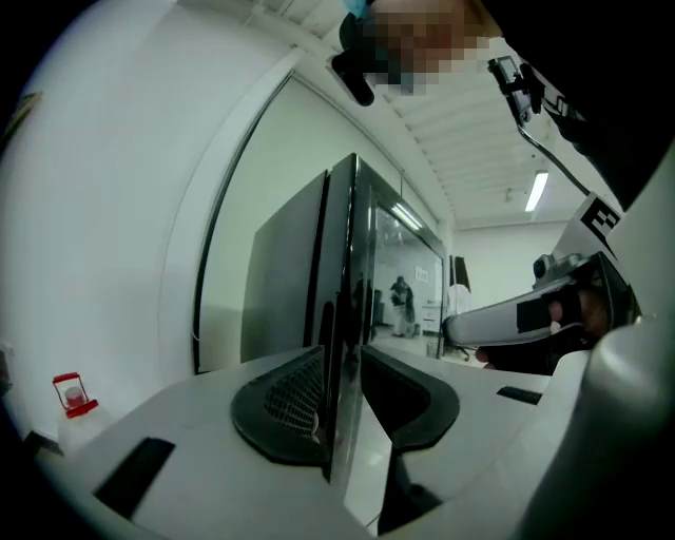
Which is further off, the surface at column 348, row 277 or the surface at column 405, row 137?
the surface at column 405, row 137
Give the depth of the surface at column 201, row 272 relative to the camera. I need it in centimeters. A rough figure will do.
53 cm
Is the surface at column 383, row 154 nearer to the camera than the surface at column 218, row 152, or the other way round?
the surface at column 218, row 152
